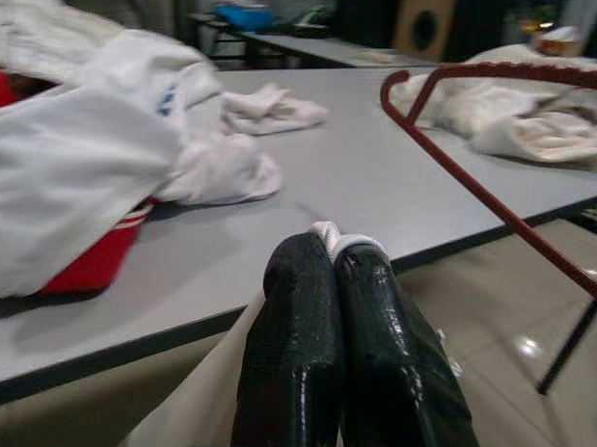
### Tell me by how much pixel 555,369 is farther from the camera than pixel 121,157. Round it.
~79 centimetres

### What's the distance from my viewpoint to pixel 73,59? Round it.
~33 centimetres

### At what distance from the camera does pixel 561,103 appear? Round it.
~63 centimetres

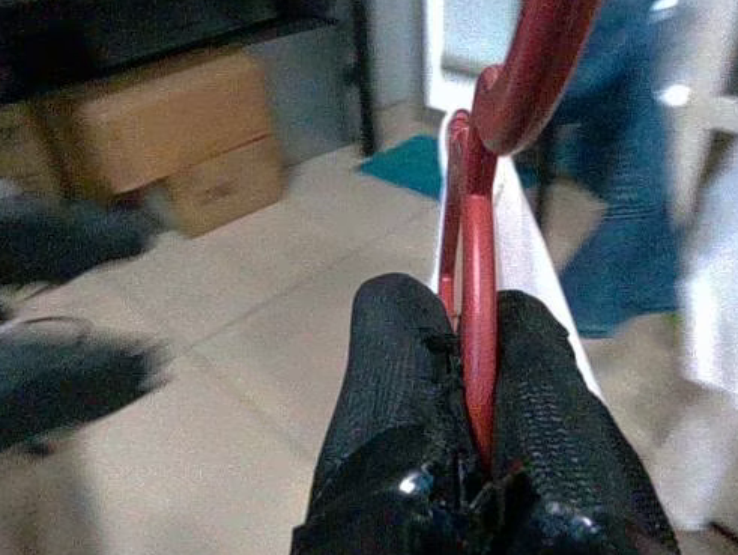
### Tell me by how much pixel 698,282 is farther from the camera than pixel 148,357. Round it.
~44 centimetres

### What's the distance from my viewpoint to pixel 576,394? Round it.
~7 centimetres

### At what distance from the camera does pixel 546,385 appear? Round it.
~7 centimetres

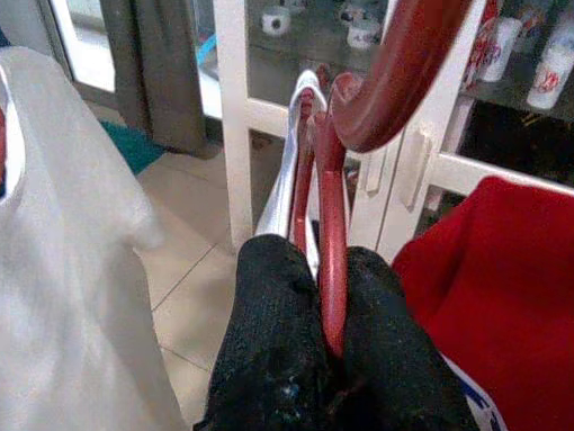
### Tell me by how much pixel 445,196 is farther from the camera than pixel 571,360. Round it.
~63 centimetres

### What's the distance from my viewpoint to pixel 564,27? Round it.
~65 centimetres

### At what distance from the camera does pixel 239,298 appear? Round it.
~7 centimetres

